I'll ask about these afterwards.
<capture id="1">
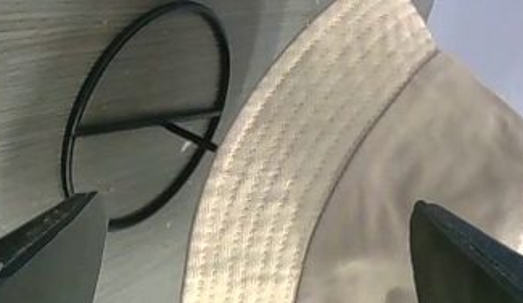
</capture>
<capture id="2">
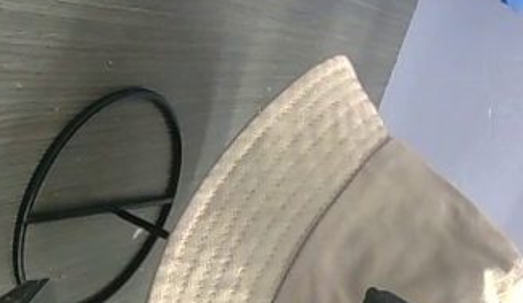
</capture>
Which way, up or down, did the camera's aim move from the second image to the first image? Down.
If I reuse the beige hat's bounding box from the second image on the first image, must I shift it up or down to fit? Up.
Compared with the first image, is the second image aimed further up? Yes.
